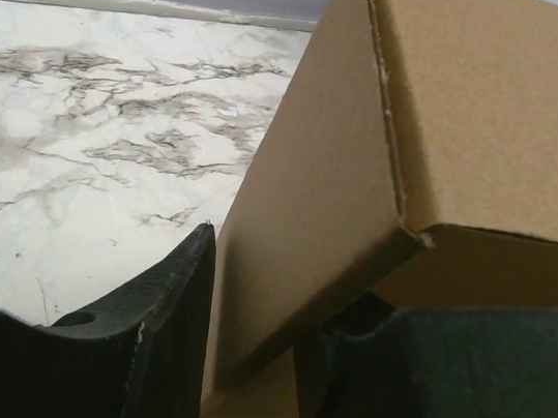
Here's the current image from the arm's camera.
my fingertips and the cardboard at (x=481, y=158): how far apart in metres? No need to be exact. about 0.09 m
